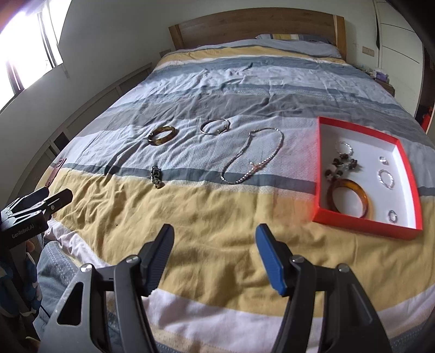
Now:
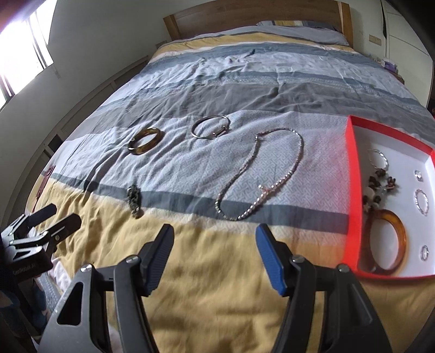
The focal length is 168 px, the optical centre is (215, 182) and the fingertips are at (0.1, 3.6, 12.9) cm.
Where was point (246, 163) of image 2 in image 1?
[242, 150]
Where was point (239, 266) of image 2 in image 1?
[237, 212]
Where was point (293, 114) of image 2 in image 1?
[278, 118]
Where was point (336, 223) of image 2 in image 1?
[306, 187]
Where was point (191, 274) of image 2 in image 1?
[204, 218]
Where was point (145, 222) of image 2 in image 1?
[166, 189]
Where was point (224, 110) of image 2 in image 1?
[226, 115]
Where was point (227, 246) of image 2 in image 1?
[229, 199]
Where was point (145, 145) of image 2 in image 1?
[163, 138]
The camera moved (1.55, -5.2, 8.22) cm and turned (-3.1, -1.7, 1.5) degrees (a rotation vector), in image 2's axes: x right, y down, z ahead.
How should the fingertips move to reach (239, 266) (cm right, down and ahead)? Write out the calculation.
Match in image 1: (237, 212)
Lens distortion: too large to triangulate
Depth by eye: about 14.1 cm
Right of the camera: about 2.3 cm
Down from the camera: about 7.8 cm
Offset = (right, down, depth) - fingertips = (2.3, 7.8, 14.1) - (0.1, 3.6, 12.9) = (2.2, 4.2, 1.2) cm
Is that point where the fingertips would close? no
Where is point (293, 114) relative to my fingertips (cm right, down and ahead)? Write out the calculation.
Match in image 1: (278, 118)
Lens distortion: too large to triangulate
Depth by eye: about 24.9 cm
Right of the camera: about 13.5 cm
Down from the camera: about -11.7 cm
Offset = (right, down, depth) - fingertips = (13.5, -11.7, 24.9) - (0.1, 3.6, 12.9) = (13.4, -15.3, 12.0) cm
Is that point where the fingertips would close? no
